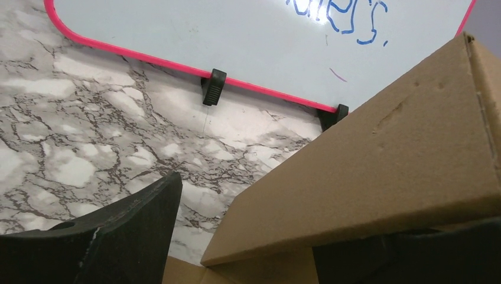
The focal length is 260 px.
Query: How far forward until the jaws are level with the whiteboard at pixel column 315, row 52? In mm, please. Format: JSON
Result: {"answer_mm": 161}
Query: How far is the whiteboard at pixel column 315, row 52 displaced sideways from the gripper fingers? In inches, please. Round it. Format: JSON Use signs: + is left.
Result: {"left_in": -3}
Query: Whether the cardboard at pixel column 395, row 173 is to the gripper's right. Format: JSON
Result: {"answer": true}
